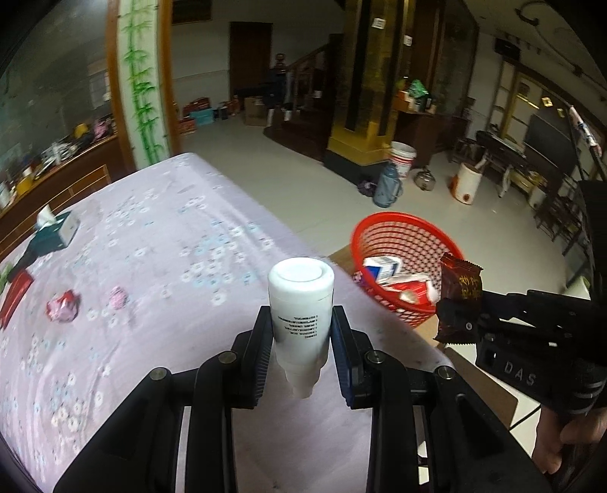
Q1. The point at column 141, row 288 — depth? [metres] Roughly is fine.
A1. Looks like 0.29m.

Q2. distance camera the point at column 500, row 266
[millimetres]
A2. Roughly 1433mm from the viewpoint.

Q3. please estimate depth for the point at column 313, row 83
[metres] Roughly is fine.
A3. 2.69m.

